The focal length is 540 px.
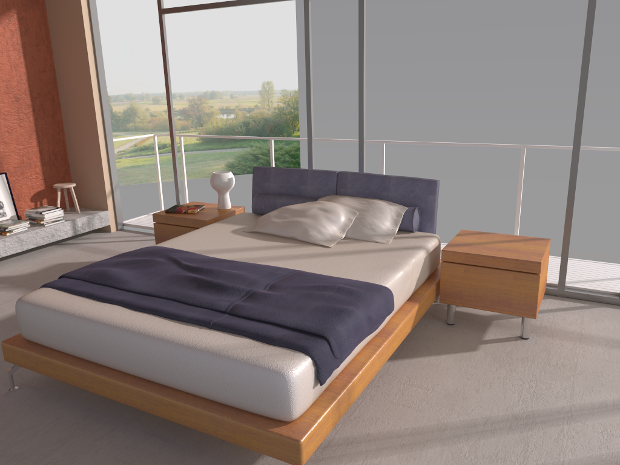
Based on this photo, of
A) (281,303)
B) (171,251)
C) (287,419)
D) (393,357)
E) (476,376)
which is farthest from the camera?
(171,251)

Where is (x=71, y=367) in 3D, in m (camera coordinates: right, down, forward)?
(-1.23, 0.70, 2.77)

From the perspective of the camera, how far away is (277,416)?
87.9 inches

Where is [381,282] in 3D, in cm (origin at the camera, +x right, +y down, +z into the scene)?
(41, 29, 308)

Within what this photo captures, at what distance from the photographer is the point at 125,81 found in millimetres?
21571

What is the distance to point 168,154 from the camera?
75.2 feet

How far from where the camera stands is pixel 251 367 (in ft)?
7.34

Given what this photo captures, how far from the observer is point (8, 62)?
18.7ft

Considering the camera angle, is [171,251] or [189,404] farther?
[171,251]

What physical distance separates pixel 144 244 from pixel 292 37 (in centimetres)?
1981

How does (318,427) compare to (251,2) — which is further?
(251,2)

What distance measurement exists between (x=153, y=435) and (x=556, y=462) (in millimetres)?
1914

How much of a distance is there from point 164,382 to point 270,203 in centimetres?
226

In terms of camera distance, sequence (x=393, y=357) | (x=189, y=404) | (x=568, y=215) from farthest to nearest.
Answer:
(x=568, y=215) > (x=393, y=357) > (x=189, y=404)

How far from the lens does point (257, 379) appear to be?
2.22 meters

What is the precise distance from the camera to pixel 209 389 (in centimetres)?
236

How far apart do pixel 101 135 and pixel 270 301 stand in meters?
4.29

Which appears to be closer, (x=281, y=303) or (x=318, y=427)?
(x=318, y=427)

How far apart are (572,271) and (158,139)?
2045 cm

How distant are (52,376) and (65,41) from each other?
447 centimetres

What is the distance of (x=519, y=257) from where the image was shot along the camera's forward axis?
3.43 meters

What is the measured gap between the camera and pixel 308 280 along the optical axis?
305 cm

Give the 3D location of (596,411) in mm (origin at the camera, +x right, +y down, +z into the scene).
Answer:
(1481, 926, 2780)
